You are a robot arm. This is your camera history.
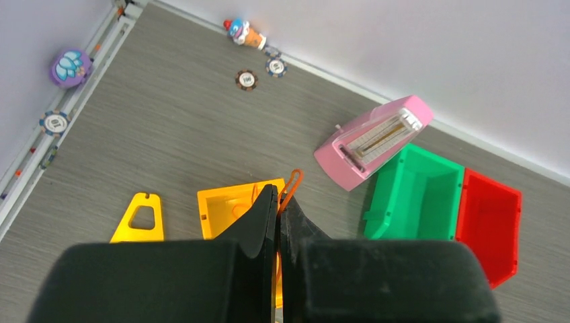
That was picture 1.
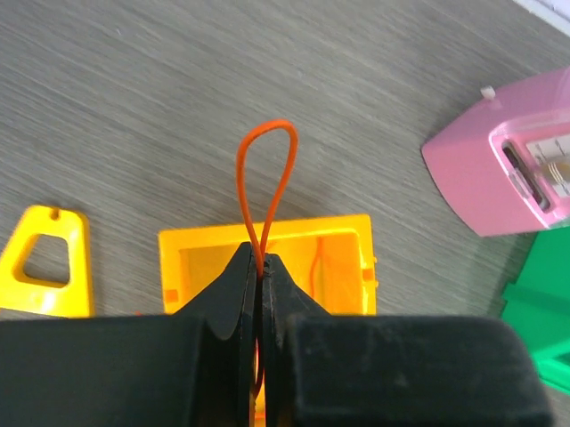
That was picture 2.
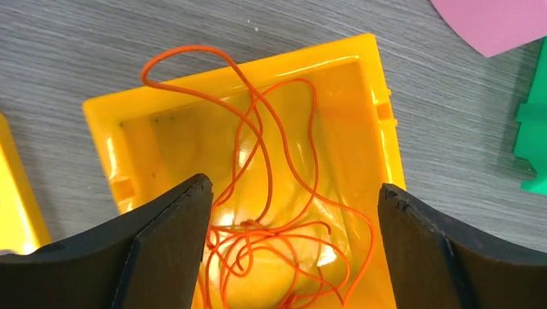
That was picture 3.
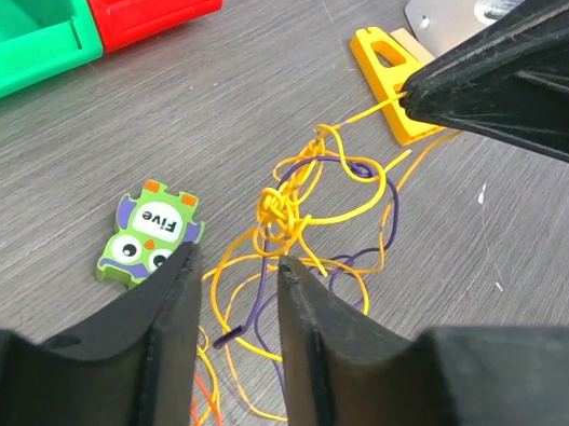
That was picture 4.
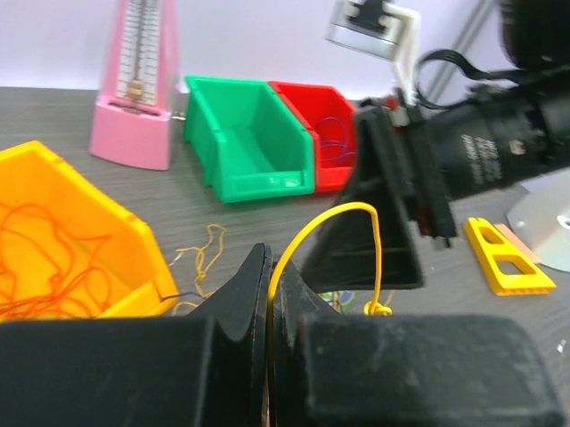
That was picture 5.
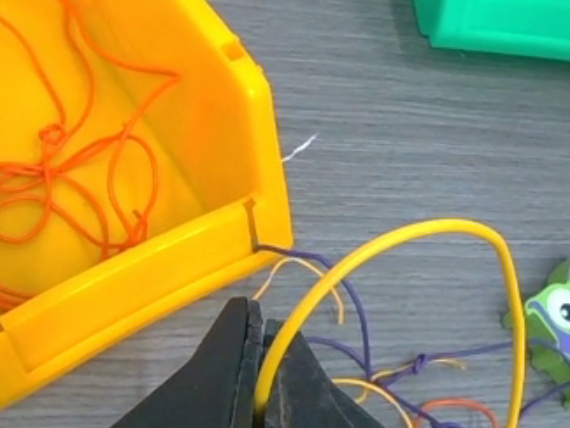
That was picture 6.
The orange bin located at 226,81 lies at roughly 25 cm from the camera.
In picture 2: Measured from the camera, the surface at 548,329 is 28 cm away.
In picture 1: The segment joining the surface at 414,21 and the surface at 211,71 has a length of 33 cm.
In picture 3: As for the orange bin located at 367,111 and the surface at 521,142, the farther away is the surface at 521,142.
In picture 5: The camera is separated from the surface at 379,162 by 20 cm.
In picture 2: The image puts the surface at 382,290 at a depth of 31 cm.
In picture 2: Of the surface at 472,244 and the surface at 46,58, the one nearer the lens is the surface at 46,58.
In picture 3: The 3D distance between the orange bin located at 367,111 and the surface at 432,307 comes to 9 cm.
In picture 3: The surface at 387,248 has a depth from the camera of 13 cm.
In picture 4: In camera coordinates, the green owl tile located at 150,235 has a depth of 28 cm.
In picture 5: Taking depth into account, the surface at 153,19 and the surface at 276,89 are 20 cm apart.
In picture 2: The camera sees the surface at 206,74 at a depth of 28 cm.
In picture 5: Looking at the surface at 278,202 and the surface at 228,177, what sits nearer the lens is the surface at 228,177.
